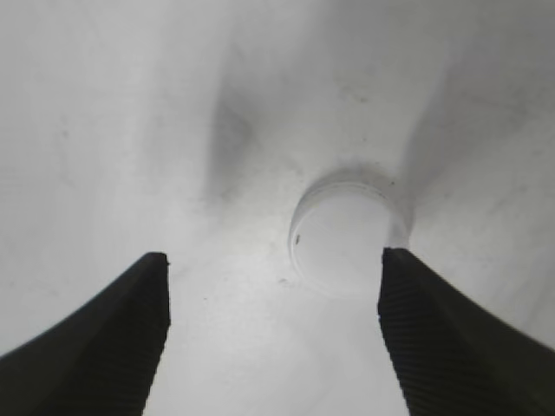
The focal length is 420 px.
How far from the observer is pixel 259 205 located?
0.147 meters

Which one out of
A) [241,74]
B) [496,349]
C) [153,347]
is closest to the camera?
[496,349]

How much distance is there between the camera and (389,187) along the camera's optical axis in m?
0.137

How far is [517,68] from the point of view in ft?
0.385

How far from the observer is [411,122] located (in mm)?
127

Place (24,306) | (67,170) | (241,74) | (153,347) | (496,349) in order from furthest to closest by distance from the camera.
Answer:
(24,306) > (67,170) > (241,74) > (153,347) > (496,349)

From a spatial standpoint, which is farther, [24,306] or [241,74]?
[24,306]

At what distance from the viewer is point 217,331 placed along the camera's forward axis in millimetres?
172

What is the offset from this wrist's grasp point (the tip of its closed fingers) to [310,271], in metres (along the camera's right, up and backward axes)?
(0.012, -0.003, -0.032)

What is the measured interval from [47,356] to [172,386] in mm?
130

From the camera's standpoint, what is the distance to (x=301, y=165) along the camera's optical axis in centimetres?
13.8

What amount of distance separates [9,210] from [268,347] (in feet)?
0.373

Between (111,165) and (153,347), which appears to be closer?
(153,347)

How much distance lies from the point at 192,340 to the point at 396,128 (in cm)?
11.7

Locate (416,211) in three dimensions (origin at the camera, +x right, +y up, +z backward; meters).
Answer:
(0.044, -0.006, -0.138)

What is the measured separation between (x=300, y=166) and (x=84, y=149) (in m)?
0.076

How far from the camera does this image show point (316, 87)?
128 mm

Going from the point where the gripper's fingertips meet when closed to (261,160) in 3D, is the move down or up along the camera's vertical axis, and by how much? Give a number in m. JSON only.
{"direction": "up", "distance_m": 0.036}

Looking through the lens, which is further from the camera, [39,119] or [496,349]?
[39,119]

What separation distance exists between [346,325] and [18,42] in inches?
5.84

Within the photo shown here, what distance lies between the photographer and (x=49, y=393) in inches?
2.40

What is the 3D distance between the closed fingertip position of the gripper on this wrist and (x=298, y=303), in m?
0.043

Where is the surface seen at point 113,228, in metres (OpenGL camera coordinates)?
(-0.062, -0.014, -0.160)

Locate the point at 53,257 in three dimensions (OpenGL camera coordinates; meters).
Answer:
(-0.090, -0.026, -0.170)

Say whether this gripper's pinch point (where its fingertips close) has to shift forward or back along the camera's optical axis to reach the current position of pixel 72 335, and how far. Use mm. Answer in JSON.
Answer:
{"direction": "back", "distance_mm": 43}

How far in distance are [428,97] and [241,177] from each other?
6.3 cm

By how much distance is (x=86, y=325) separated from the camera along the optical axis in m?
0.082
